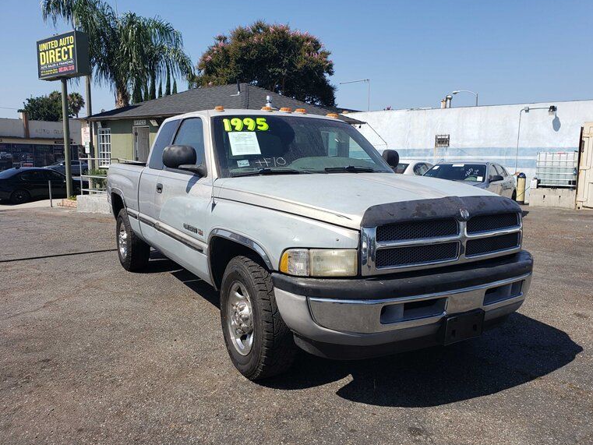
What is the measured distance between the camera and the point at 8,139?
46224 mm

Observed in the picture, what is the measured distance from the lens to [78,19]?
23147 millimetres

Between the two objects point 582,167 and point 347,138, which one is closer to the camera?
point 347,138

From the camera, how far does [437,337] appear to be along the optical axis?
2821mm

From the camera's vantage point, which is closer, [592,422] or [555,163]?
[592,422]

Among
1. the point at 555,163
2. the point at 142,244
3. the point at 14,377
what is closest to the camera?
the point at 14,377

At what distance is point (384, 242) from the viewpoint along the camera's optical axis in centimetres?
267

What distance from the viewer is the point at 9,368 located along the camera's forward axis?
11.5 ft

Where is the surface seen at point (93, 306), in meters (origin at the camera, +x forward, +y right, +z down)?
(4.95, -2.11, 0.87)

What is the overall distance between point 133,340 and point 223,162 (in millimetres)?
1693

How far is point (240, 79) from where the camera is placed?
35078mm

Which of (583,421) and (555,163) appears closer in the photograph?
(583,421)

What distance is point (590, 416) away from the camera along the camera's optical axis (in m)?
2.91

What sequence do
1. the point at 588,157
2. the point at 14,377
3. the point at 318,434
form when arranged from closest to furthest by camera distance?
1. the point at 318,434
2. the point at 14,377
3. the point at 588,157

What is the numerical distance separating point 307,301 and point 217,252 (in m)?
1.29

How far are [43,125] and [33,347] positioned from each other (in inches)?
2094

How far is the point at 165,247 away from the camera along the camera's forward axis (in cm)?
483

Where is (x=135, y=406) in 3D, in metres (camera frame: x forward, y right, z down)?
(2.99, -1.01, 1.15)

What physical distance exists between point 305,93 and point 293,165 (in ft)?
115

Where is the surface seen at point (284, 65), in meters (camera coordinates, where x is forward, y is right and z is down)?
(35.32, -0.92, -11.58)

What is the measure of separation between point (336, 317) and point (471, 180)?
32.9ft

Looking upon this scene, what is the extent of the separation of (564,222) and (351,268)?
11817mm

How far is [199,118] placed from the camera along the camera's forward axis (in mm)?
4435
